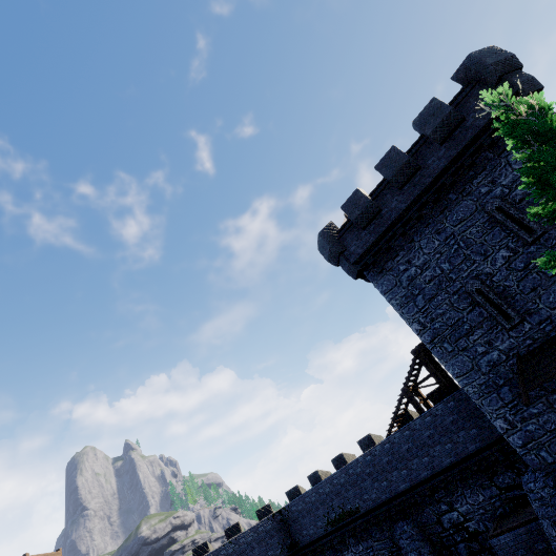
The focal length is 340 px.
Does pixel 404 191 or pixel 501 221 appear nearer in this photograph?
pixel 501 221

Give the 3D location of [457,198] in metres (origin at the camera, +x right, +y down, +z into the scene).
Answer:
(8.06, -3.58, 15.65)

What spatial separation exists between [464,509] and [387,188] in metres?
16.6

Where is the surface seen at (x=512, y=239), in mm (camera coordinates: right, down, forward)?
(9459, -1550, 14055)

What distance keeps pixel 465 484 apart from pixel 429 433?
8.80 ft

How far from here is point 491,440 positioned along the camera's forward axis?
16.0m

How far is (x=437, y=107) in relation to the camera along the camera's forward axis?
15.8 meters

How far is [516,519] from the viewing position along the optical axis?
1438 cm

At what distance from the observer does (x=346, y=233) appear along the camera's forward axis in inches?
736

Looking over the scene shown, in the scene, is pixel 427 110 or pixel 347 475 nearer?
pixel 427 110

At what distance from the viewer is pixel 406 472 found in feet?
60.2

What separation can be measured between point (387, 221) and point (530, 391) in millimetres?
9294

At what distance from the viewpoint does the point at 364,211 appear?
57.8 feet

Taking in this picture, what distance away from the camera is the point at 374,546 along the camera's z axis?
63.5 ft

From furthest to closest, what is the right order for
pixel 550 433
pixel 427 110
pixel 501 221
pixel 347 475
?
1. pixel 347 475
2. pixel 427 110
3. pixel 501 221
4. pixel 550 433

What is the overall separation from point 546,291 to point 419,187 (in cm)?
675

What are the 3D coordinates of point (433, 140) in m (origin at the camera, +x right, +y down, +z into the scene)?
(7.12, -6.32, 16.05)

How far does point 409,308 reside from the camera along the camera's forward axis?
16.4 meters

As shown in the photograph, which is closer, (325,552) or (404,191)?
(404,191)

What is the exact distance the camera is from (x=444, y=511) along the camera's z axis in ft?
56.9

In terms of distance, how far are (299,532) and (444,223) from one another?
2171 cm

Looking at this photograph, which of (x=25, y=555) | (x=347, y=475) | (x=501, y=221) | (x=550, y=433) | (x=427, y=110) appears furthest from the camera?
(x=25, y=555)

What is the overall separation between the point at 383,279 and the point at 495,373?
249 inches
